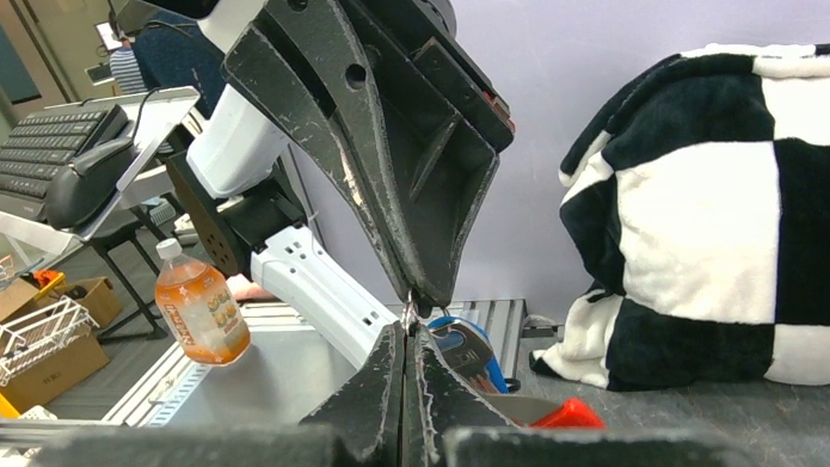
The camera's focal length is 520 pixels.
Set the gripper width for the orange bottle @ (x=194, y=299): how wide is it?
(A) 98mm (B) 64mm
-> (A)
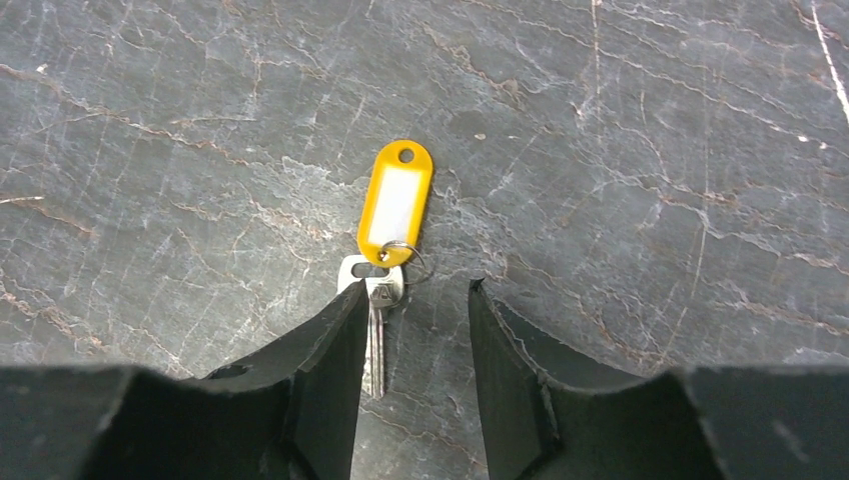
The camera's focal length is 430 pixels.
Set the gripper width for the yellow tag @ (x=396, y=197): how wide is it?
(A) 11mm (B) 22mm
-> (B)
